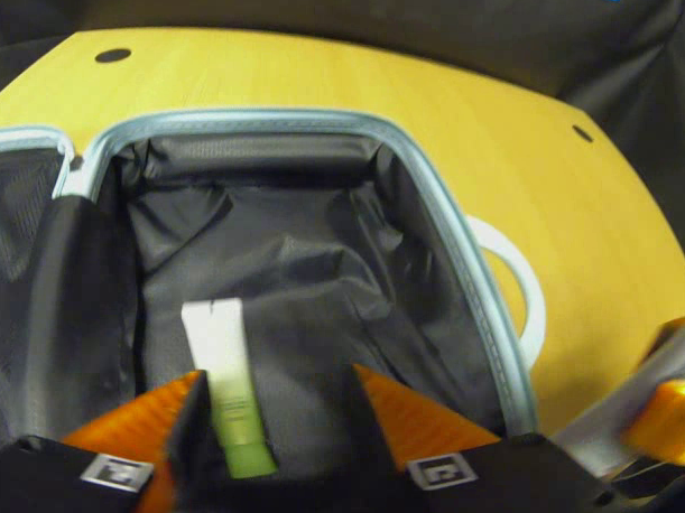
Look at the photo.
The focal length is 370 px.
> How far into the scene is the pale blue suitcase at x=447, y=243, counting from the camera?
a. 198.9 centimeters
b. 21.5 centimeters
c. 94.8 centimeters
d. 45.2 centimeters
b
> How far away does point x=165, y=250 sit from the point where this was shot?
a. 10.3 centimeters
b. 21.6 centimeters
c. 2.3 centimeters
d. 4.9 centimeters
b
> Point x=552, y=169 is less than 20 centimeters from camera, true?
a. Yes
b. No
b
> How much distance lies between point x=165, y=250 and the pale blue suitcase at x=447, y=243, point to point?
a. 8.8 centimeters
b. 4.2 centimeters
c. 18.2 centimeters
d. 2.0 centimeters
c
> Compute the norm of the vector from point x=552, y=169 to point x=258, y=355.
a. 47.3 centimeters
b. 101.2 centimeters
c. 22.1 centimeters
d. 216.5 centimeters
a
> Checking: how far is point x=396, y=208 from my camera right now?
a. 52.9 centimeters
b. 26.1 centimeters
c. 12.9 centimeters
b
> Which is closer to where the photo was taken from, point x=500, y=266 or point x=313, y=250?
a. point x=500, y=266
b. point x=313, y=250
b
